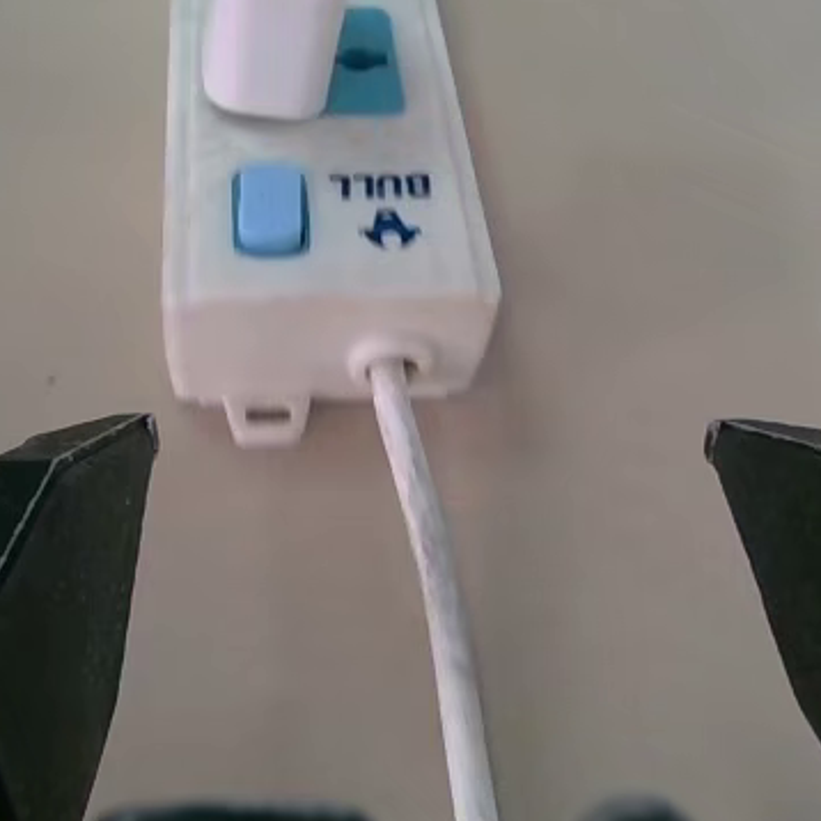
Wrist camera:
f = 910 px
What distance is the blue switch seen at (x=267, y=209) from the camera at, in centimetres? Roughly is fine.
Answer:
Approximately 15 cm.
